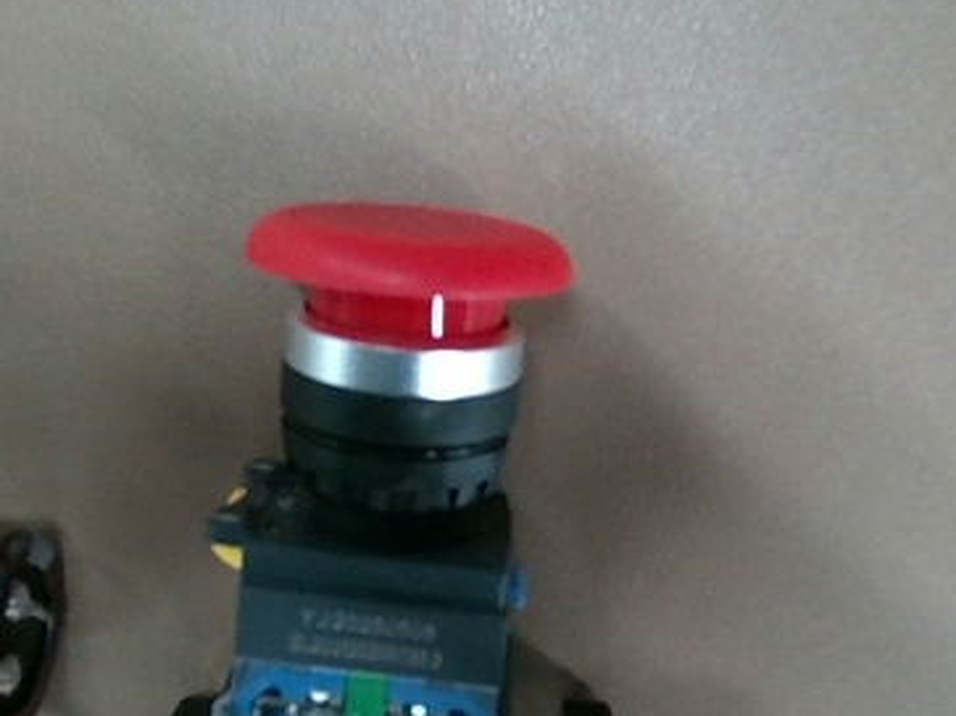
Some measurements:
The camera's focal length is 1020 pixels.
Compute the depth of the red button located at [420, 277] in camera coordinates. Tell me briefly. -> Somewhere near 11.3 centimetres.
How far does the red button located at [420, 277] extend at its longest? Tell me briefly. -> 3.7 centimetres.
